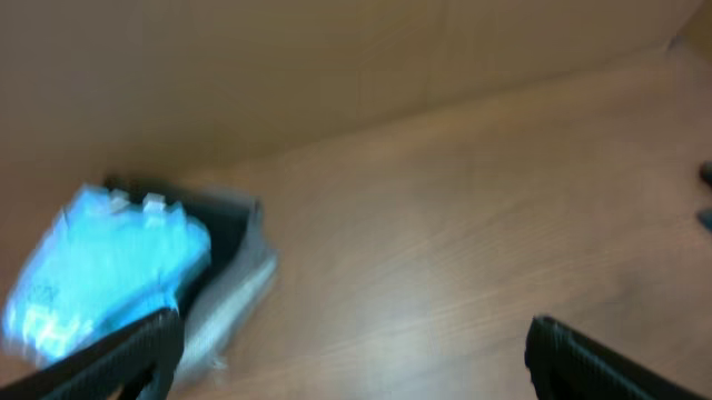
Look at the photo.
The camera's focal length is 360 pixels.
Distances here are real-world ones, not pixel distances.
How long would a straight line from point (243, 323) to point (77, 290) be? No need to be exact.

22 cm or so.

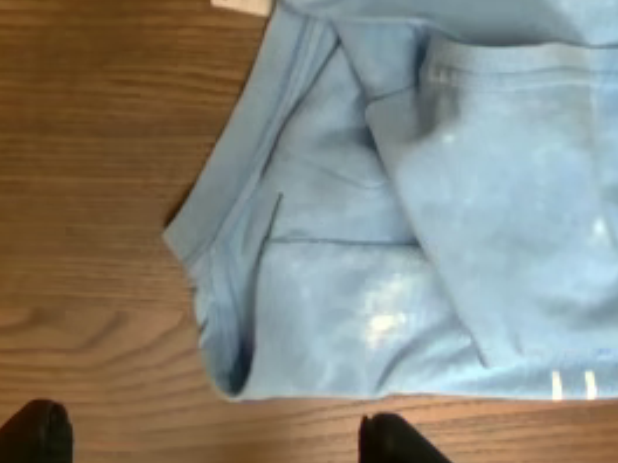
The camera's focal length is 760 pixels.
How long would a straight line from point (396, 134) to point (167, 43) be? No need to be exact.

10 cm or so.

